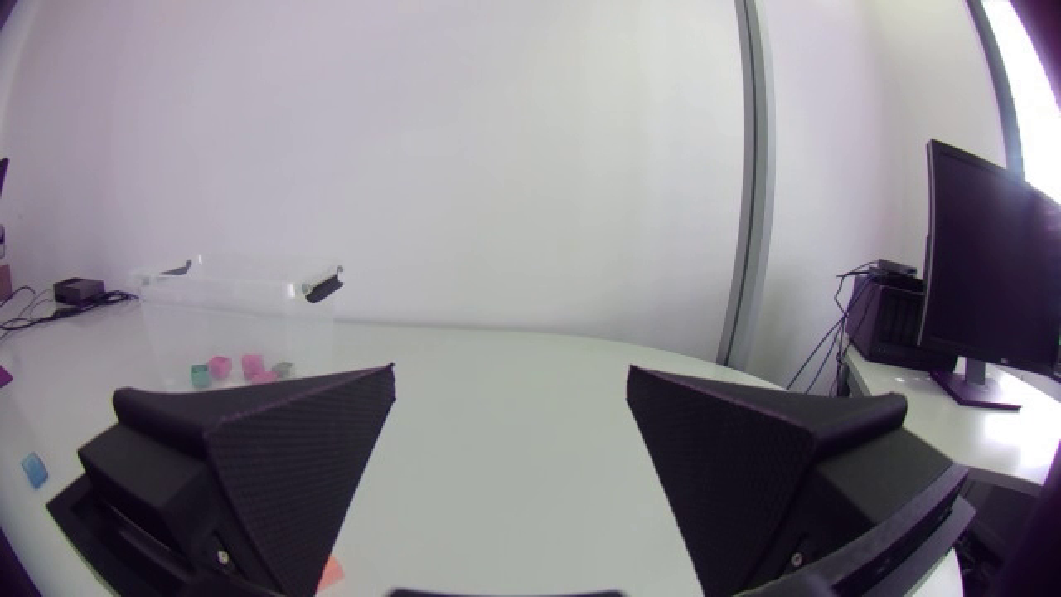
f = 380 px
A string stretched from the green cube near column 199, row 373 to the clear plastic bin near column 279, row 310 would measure 0.170m.
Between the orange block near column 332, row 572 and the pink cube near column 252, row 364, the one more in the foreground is the orange block.
